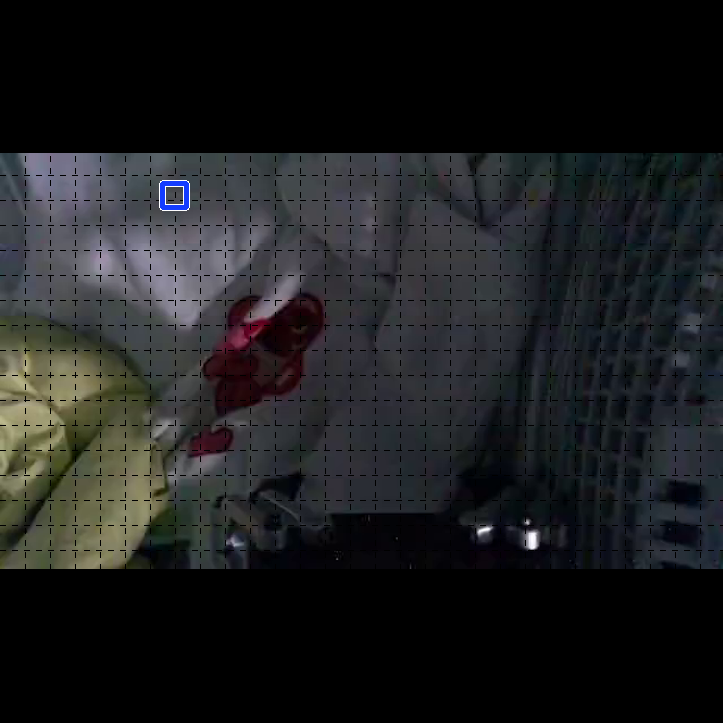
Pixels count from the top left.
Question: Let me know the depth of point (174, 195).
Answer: 22.5cm

